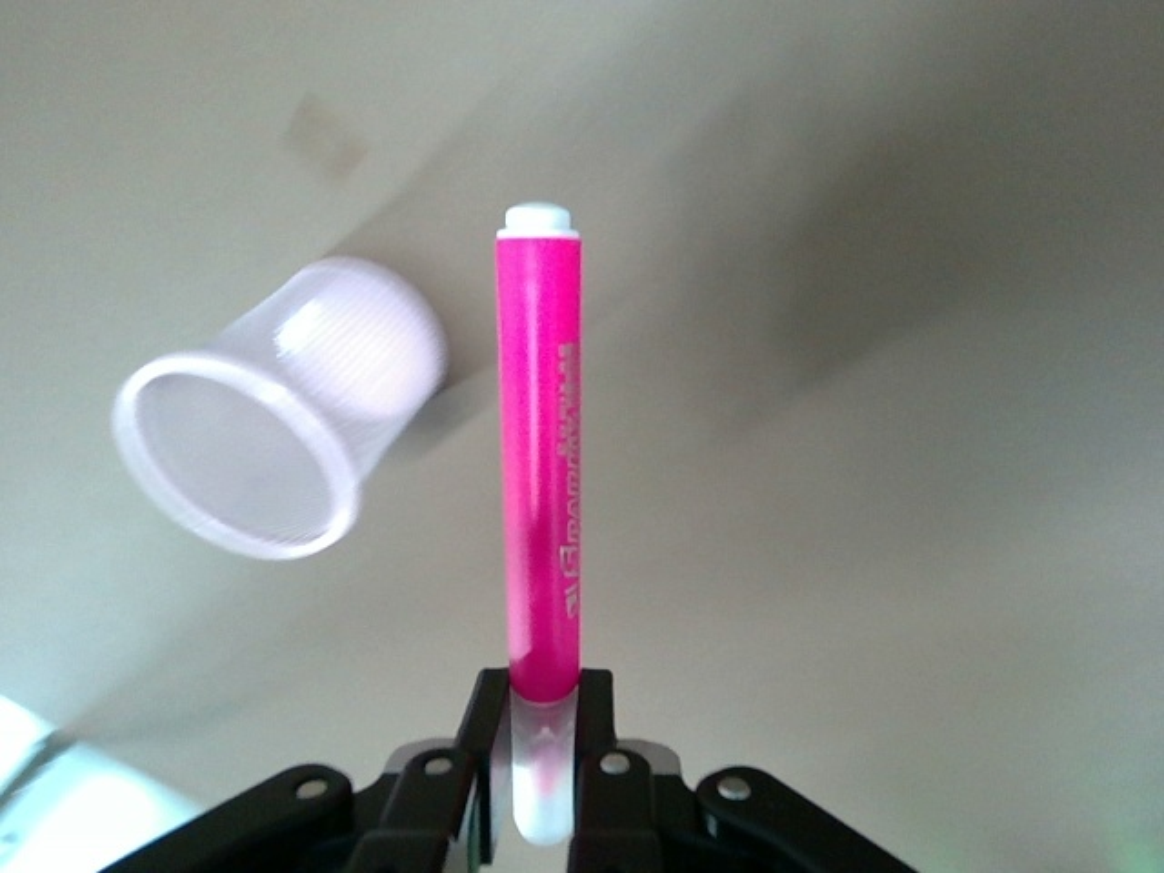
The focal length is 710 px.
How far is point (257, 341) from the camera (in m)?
0.253
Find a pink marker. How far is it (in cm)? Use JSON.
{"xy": [539, 246], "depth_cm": 11.8}
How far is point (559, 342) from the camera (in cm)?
12.4
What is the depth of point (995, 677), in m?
0.368
